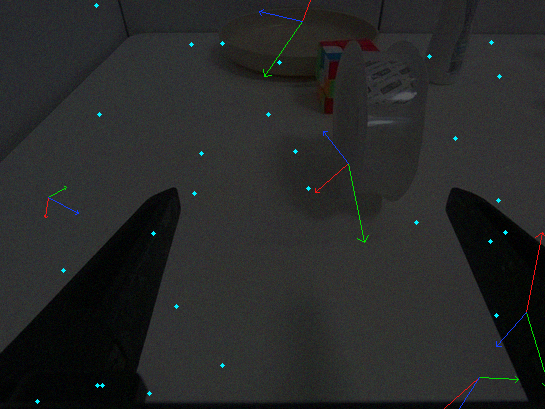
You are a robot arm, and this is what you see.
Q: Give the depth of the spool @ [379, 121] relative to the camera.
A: ~211 millimetres
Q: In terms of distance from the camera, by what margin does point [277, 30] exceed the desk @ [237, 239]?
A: ~307 millimetres
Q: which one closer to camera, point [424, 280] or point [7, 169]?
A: point [424, 280]
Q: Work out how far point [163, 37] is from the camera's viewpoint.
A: ~582 millimetres
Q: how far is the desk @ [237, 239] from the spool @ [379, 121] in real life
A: ~119 millimetres
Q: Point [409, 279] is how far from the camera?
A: ~223 millimetres
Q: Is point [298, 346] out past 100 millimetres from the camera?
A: yes
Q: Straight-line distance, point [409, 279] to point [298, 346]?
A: ~81 millimetres
